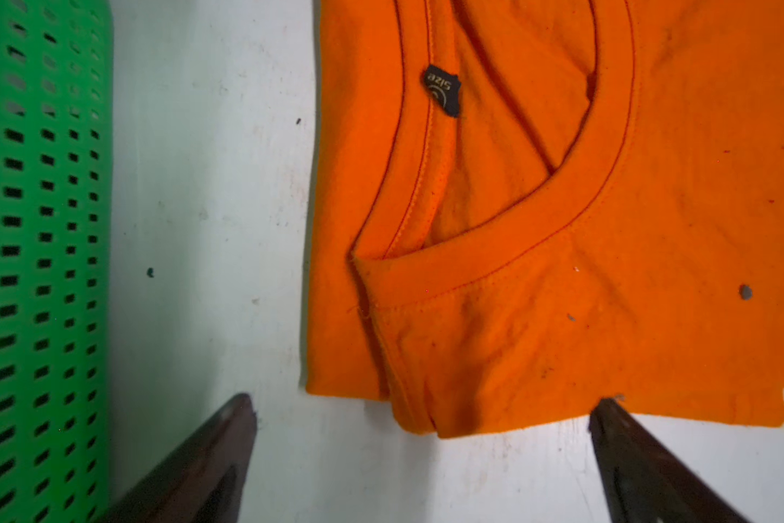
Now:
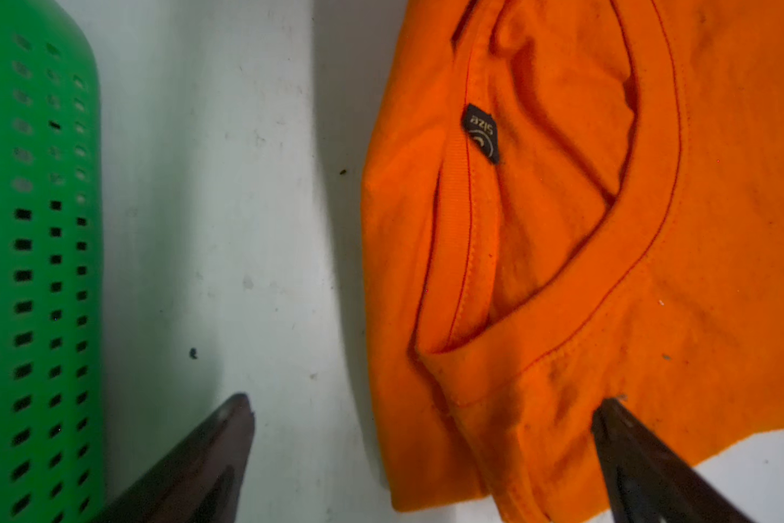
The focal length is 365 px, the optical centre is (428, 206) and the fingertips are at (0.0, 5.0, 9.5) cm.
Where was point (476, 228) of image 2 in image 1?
[425, 167]
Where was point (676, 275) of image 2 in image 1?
[595, 248]
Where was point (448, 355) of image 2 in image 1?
[377, 262]
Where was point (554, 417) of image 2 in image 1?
[460, 342]
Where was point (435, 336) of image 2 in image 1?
[372, 249]
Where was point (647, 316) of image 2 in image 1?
[560, 277]
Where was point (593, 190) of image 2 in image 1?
[538, 159]
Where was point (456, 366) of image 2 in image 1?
[382, 272]
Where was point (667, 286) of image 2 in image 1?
[585, 256]
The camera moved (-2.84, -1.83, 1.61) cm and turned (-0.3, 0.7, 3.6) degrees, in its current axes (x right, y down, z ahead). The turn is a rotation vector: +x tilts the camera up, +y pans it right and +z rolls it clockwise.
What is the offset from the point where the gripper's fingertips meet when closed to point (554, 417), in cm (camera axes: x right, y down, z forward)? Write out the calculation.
Match in image 1: (460, 342)
Lens distortion: small
Without the rotation = (460, 342) rotated by (0.3, -0.7, -3.6) degrees = (464, 338)
Parallax in x = 464 - 554 = -90 px
Pixels from centre = 464 - 428 = 36 px
Depth = (focal length * move right - pixels from centre * move ahead) / parallax = (365 * (-2.84) - 36 * 1.61) / (-90) = (-1036.6 - 57.96) / (-90) = -1094.56 / (-90) = 12.2 cm
Right of the camera ~ 4.2 cm
Down from the camera ~ 6.6 cm
Offset = (right, down, depth) - fingertips = (4.2, 6.6, 12.2) - (0.0, 5.0, 9.5) = (4.2, 1.6, 2.7) cm
Between the fingers? no
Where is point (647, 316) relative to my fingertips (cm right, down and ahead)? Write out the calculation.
Match in image 1: (560, 277)
Lens distortion: small
Without the rotation = (560, 277) rotated by (0.3, -0.7, -3.6) degrees = (559, 266)
Parallax in x = 559 - 647 = -88 px
Pixels from centre = 559 - 428 = 131 px
Depth = (focal length * move right - pixels from centre * move ahead) / parallax = (365 * (-2.84) - 131 * 1.61) / (-88) = (-1036.6 - 210.91) / (-88) = -1247.51 / (-88) = 14.2 cm
Right of the camera ~ 8.5 cm
Down from the camera ~ 4.0 cm
Offset = (right, down, depth) - fingertips = (8.5, 4.0, 14.2) - (0.0, 5.0, 9.5) = (8.5, -1.0, 4.7) cm
Between the fingers? no
